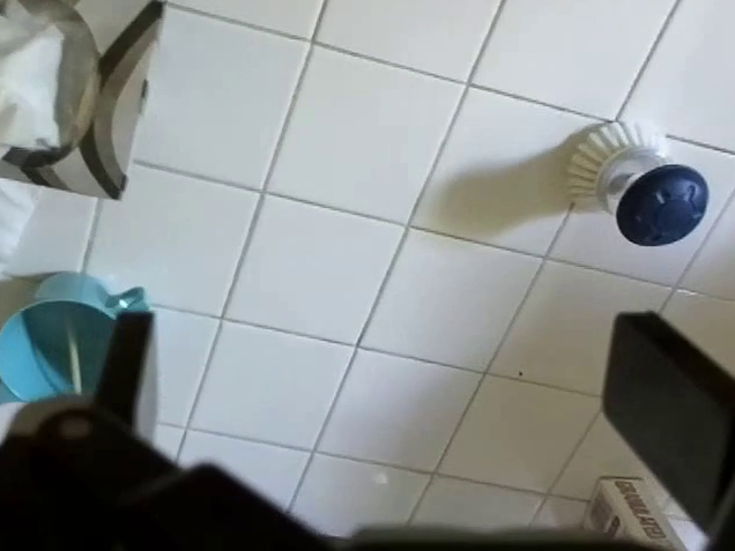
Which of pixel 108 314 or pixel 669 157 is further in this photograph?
pixel 669 157

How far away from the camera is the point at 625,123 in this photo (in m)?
0.625

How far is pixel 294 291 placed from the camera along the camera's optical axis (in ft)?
2.124

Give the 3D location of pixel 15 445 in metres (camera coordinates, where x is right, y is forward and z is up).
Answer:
(-0.049, 0.113, -0.024)

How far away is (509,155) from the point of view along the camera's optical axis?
62.3cm

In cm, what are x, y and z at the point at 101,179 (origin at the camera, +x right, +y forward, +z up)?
(-14.1, 43.3, 5.1)

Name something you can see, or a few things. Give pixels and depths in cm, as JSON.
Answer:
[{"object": "blush", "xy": [652, 188], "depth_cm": 57.0}]

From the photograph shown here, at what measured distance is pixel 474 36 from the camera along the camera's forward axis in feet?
1.878

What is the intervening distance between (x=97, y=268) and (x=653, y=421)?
0.516 meters

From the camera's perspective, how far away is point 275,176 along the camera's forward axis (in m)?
0.596

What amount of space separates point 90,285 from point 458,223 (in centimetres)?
27.3

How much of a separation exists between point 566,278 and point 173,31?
353 millimetres

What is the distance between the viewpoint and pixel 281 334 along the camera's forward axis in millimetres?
666

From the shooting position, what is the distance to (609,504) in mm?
783

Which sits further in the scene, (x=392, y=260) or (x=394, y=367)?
(x=394, y=367)

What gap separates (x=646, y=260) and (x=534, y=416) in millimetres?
161

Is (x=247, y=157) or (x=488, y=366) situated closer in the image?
(x=247, y=157)

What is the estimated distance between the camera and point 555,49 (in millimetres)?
589
